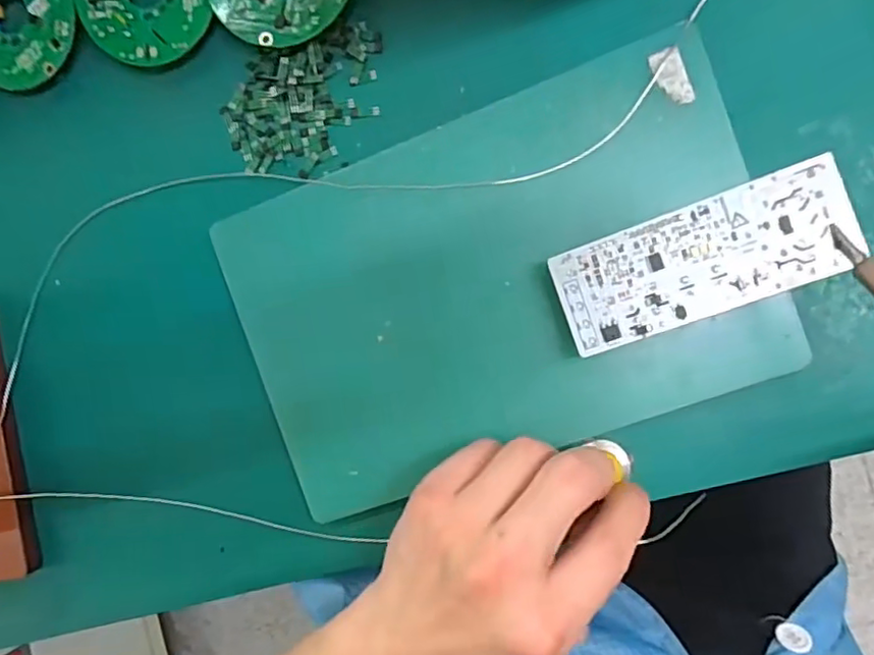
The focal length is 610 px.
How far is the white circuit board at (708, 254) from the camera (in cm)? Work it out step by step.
Opposite edges: (563, 311), (853, 207)
True size ≈ 11.7 cm
Apparent size = sqrt((853 - 563)^2 + (311 - 207)^2) = 308 px
Distance = focal length * true size / apparent size = 610 * 11.7 / 308 = 23.2 cm
